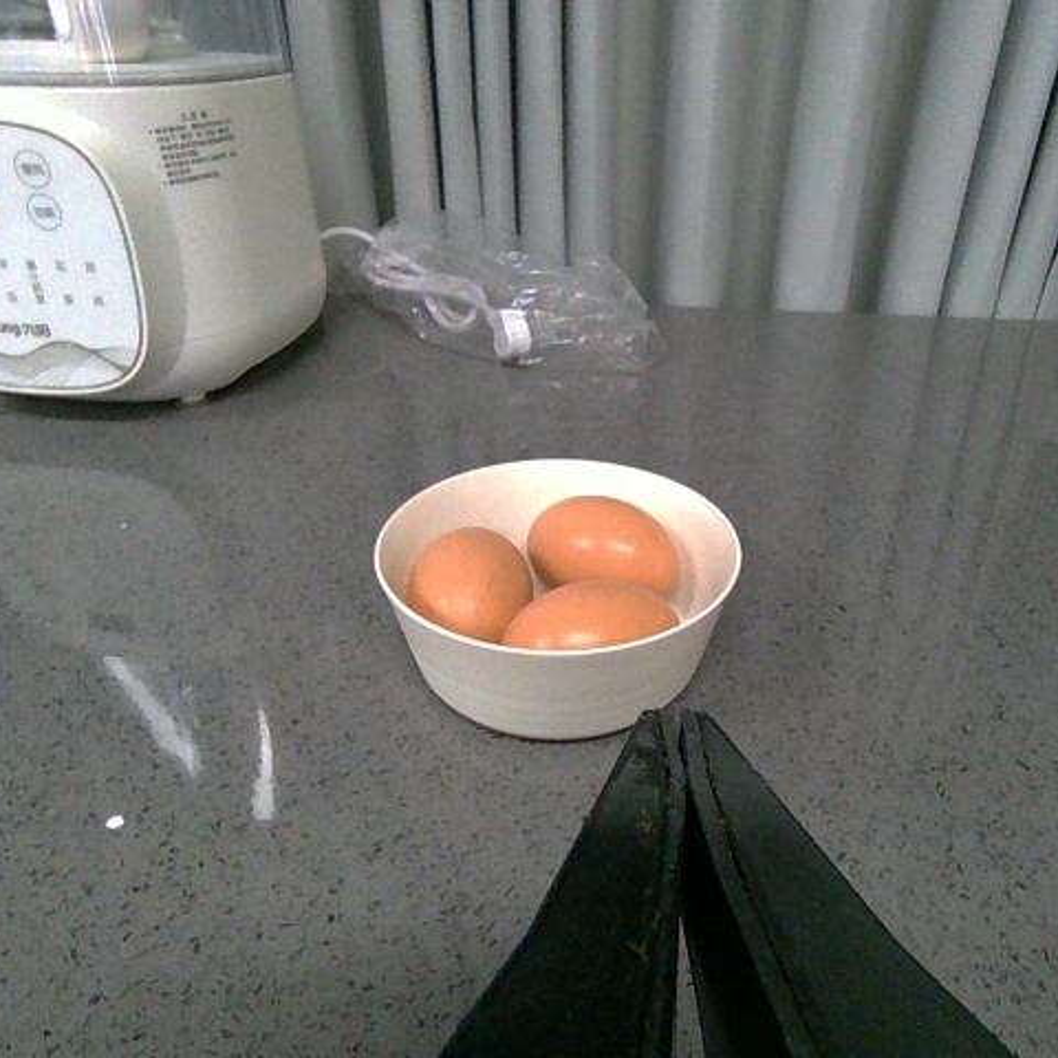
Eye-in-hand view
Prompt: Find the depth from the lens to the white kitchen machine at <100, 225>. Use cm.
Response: 41.2 centimetres

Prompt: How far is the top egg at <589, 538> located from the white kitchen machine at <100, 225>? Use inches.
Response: 11.6 inches

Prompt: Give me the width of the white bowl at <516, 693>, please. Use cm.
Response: 10.7 centimetres

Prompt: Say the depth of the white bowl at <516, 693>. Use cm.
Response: 25.2 centimetres

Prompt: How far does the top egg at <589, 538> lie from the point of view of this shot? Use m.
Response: 0.305 metres

